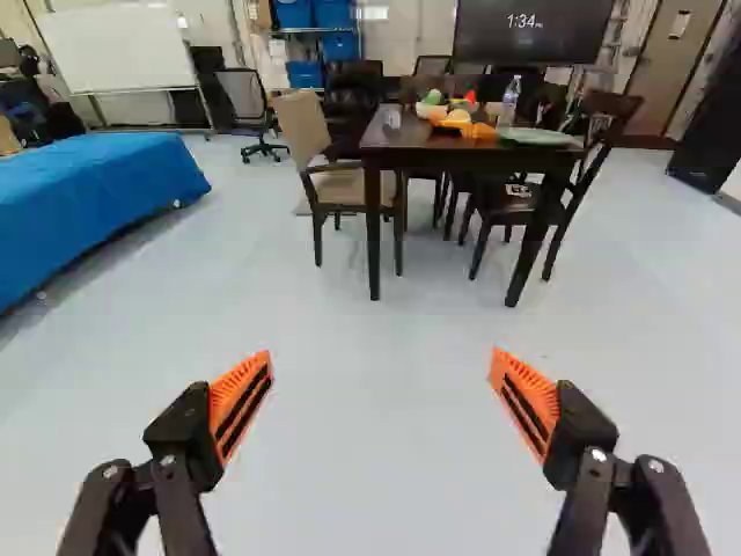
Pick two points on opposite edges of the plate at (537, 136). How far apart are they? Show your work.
True size ≈ 25.1 cm
Edge pixels: (499, 133), (575, 139)
Size in pixels = √((575 - 499)² + (139 - 133)²) = 76 px
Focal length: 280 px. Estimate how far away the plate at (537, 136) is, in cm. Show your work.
Distance = focal length · true size / size in pixels = 280 · 25.1 / 76 = 92.5 cm
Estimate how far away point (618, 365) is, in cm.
112.2
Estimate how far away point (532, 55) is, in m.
3.01
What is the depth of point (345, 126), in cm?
310.8
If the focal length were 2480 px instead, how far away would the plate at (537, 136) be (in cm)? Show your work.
Distance = focal length · true size / size in pixels = 2480 · 25.1 / 76 = 819.1 cm
